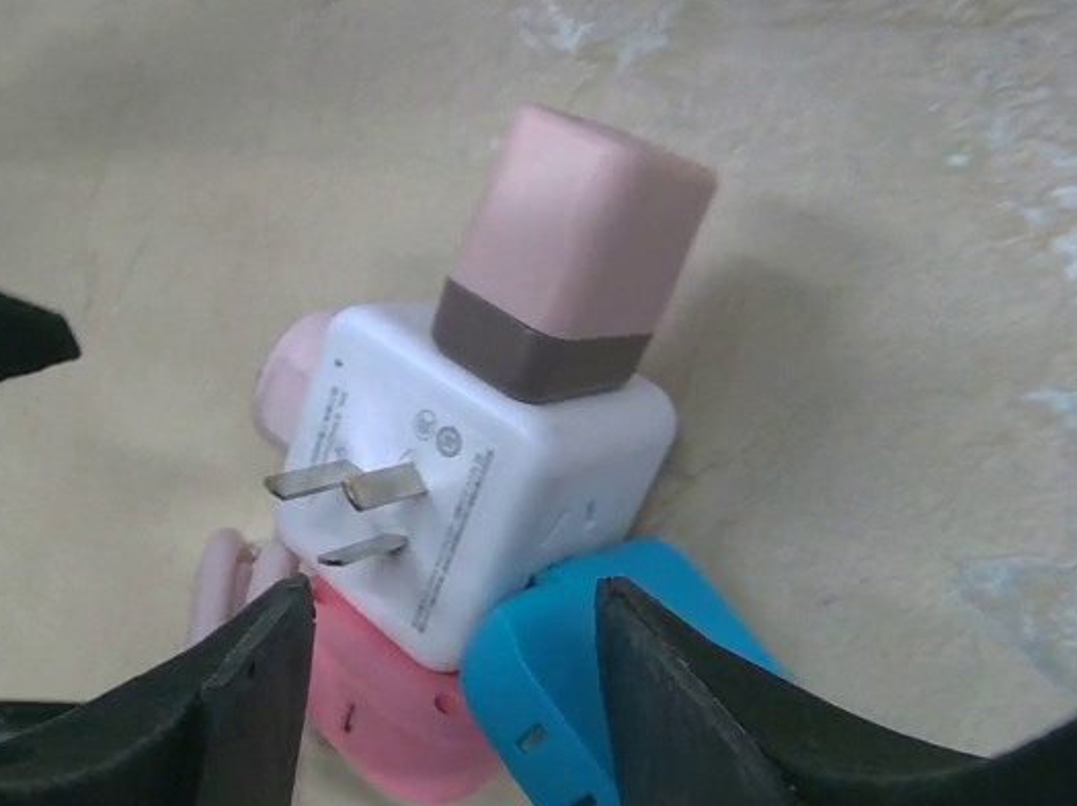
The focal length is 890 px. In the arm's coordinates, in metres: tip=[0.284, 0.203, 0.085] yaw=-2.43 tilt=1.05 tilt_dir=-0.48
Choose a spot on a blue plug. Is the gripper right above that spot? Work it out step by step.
Blue plug: pixel (585, 720)
Going straight down, the gripper lands at: (478, 580)
Error right in the image ≈ 0.022 m
Error up in the image ≈ -0.020 m
Image right, in the arm's axes = (cos(yaw), sin(yaw)) = (cos(-2.43), sin(-2.43)) = (-0.757, -0.653)
Image up, in the arm's axes = (-sin(yaw), cos(yaw)) = (0.653, -0.757)
Move = error right · image right + error up · image up = 0.022 · (-0.757, -0.653) + (-0.020) · (0.653, -0.757) = (-0.030, 0.001) m
Target = tip + move = (0.284, 0.203) + (-0.030, 0.001) = (0.254, 0.204) m
Length of the move = √((-0.030)² + 0.001²) = 0.030 m
Lined up (within 0.02 m)? 0.030 ≥ 0.02, so no
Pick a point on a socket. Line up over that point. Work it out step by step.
Socket: pixel (483, 474)
Going straight down, the gripper lands at: (478, 580)
Error right in the image ≈ 0.004 m
Error up in the image ≈ 0.018 m
Image right, in the arm's axes = (cos(yaw), sin(yaw)) = (cos(-2.43), sin(-2.43)) = (-0.757, -0.653)
Image up, in the arm's axes = (-sin(yaw), cos(yaw)) = (0.653, -0.757)
Move = error right · image right + error up · image up = 0.004 · (-0.757, -0.653) + 0.018 · (0.653, -0.757) = (0.009, -0.016) m
Target = tip + move = (0.284, 0.203) + (0.009, -0.016) = (0.293, 0.187) m
Length of the move = √(0.009² + (-0.016)²) = 0.018 m
Lined up to begin with (within 0.02 m)? 0.018 < 0.02, so yes
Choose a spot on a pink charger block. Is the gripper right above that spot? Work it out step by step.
Pink charger block: pixel (575, 249)
Going straight down, the gripper lands at: (478, 580)
Error right in the image ≈ 0.023 m
Error up in the image ≈ 0.053 m
Image right, in the arm's axes = (cos(yaw), sin(yaw)) = (cos(-2.43), sin(-2.43)) = (-0.757, -0.653)
Image up, in the arm's axes = (-sin(yaw), cos(yaw)) = (0.653, -0.757)
Move = error right · image right + error up · image up = 0.023 · (-0.757, -0.653) + 0.053 · (0.653, -0.757) = (0.017, -0.055) m
Target = tip + move = (0.284, 0.203) + (0.017, -0.055) = (0.301, 0.148) m
Length of the move = √(0.017² + (-0.055)²) = 0.058 m
Lined up (within 0.02 m)? 0.058 ≥ 0.02, so no
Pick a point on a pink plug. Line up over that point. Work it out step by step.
Pink plug: pixel (390, 720)
Going straight down, the gripper lands at: (478, 580)
Error right in the image ≈ -0.019 m
Error up in the image ≈ -0.026 m
Image right, in the arm's axes = (cos(yaw), sin(yaw)) = (cos(-2.43), sin(-2.43)) = (-0.757, -0.653)
Image up, in the arm's axes = (-sin(yaw), cos(yaw)) = (0.653, -0.757)
Move = error right · image right + error up · image up = -0.019 · (-0.757, -0.653) + (-0.026) · (0.653, -0.757) = (-0.003, 0.032) m
Target = tip + move = (0.284, 0.203) + (-0.003, 0.032) = (0.281, 0.235) m
Length of the move = √((-0.003)² + 0.032²) = 0.032 m
Lined up to begin with (within 0.02 m)? 0.032 ≥ 0.02, so no
